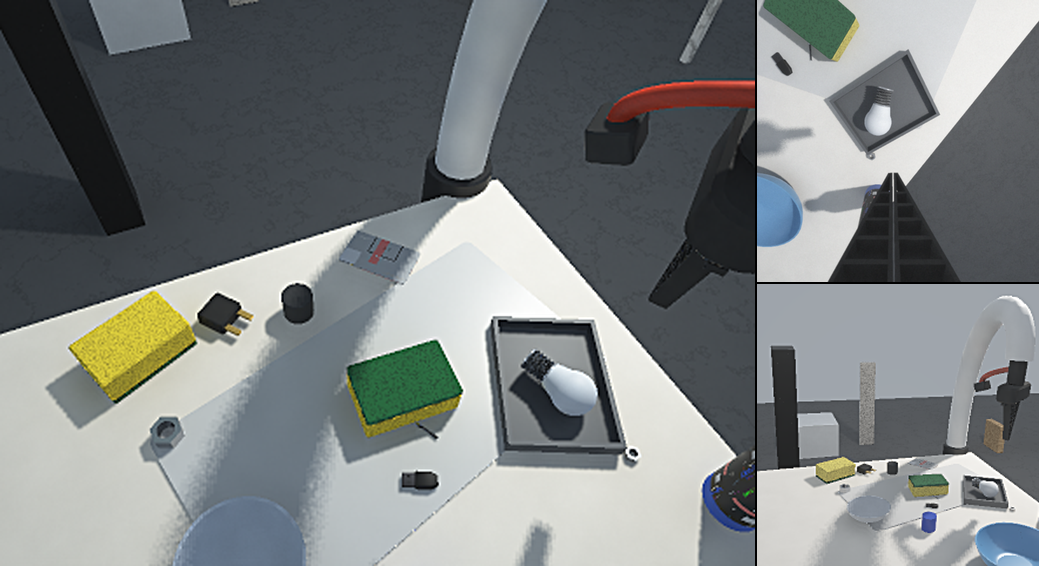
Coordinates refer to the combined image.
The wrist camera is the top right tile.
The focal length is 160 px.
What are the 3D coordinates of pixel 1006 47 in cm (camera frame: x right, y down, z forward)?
(16.7, -14.4, 25.6)

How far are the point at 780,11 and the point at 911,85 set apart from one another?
19.5 centimetres

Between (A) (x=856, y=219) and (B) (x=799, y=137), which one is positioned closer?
(B) (x=799, y=137)

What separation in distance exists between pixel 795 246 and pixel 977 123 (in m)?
1.243

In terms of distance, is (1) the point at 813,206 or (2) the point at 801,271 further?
(2) the point at 801,271

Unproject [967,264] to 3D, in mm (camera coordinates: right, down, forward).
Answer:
(736, 1313, 1745)

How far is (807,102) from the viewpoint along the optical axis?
26.6cm

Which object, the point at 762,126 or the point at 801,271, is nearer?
the point at 762,126

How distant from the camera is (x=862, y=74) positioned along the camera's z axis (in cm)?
25.4

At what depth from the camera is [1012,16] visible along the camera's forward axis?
0.243 meters

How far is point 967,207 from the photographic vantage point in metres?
1.481

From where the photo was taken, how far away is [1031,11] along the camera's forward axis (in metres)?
0.242

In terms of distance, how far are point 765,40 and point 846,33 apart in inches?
5.21

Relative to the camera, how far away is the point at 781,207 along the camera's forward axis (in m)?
0.332

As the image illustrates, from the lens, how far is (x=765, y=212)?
33.3 centimetres

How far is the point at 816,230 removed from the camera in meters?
0.363

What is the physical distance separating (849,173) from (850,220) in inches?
4.80
